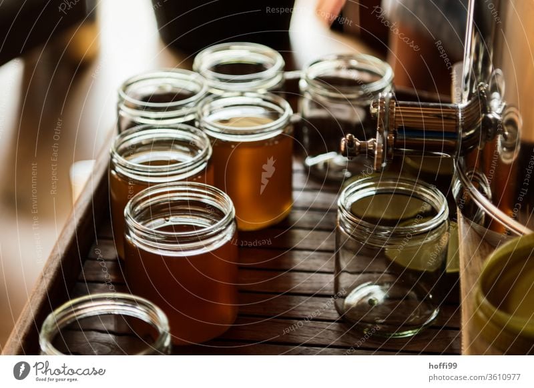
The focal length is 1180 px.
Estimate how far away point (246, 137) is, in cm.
94.4
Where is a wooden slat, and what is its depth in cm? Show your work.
Location: (282, 306)
Endpoints: (76, 287), (458, 319)
Span in pixels = √((458 - 76)² + (319 - 287)²) = 383 px
Real span ≈ 28.3 cm
Distance = focal length · real span / span in pixels = 1180 · 28.3 / 383 = 87.2 cm
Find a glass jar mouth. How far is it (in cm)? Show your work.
Location: (105, 309)
Endpoints: (45, 319), (165, 315)
Span in pixels = √((165 - 45)² + (319 - 315)²) = 120 px
Real span ≈ 8.0 cm
Distance = focal length · real span / span in pixels = 1180 · 8.0 / 120 = 78.7 cm
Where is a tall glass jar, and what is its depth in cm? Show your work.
Location: (390, 255)
Endpoints: (388, 337), (393, 178)
Span in pixels = √((393 - 388)² + (337 - 178)²) = 159 px
Real span ≈ 11.9 cm
Distance = focal length · real span / span in pixels = 1180 · 11.9 / 159 = 88.3 cm
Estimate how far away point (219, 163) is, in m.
0.953
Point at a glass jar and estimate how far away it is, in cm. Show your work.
Location: (184, 257)
Endpoints: (165, 185), (204, 341)
Span in pixels = √((204 - 165)² + (341 - 185)²) = 161 px
Real span ≈ 11.4 cm
Distance = focal length · real span / span in pixels = 1180 · 11.4 / 161 = 83.6 cm
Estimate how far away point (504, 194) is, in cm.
78.9
